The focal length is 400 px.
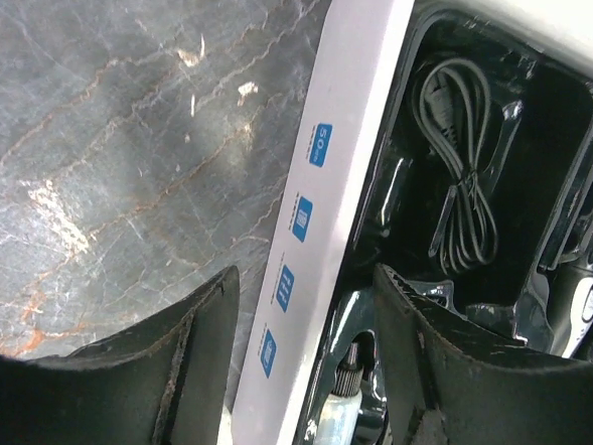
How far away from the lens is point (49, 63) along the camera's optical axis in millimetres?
139

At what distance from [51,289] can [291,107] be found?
123 mm

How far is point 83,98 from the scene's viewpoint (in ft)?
0.477

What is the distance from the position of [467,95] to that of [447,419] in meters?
0.134

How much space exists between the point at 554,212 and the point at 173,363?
17.7 centimetres

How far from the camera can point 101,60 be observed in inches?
5.67

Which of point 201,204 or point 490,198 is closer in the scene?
point 201,204

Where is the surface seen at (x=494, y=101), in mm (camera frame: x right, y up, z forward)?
(91, 56, 177)

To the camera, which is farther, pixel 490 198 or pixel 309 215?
pixel 490 198

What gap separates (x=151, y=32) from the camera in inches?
5.79

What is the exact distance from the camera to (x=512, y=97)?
17.5 centimetres

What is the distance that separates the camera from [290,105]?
171 mm

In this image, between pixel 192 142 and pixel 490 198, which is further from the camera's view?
pixel 490 198

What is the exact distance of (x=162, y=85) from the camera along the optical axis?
0.153 metres

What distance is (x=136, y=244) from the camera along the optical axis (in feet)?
0.543

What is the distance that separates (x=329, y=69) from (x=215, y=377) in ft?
0.376

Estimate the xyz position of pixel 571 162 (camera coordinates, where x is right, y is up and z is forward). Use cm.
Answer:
(12.4, 2.7, 17.2)
